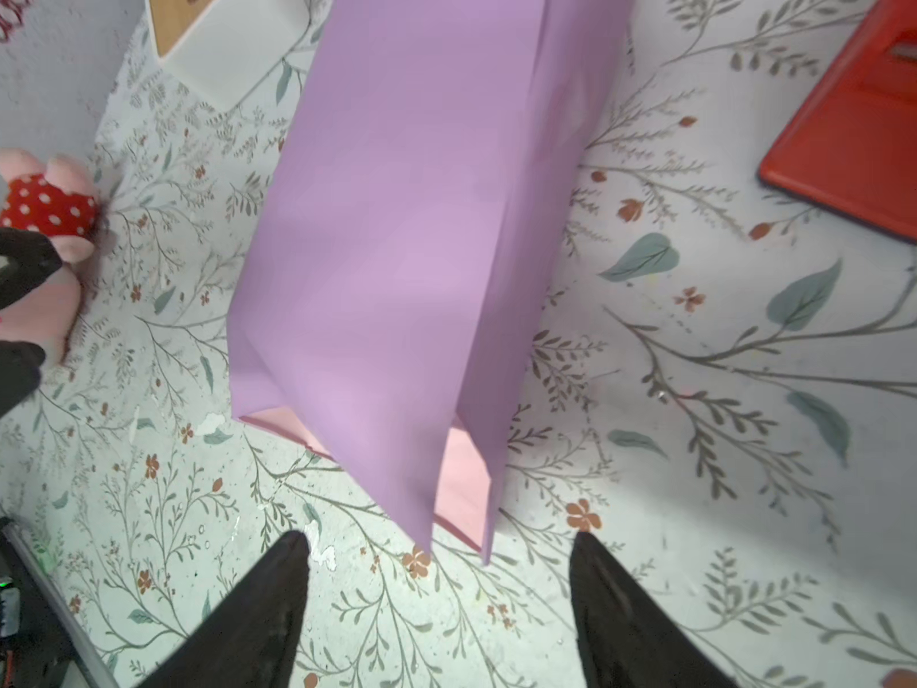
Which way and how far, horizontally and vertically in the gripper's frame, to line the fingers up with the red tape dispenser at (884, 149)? Right 14.8 centimetres; up 8.3 centimetres
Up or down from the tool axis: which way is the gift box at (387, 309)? Up
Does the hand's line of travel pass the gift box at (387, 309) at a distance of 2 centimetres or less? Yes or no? No
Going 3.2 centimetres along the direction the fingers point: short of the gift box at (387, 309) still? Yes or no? Yes
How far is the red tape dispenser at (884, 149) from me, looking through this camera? Around 12.8 centimetres
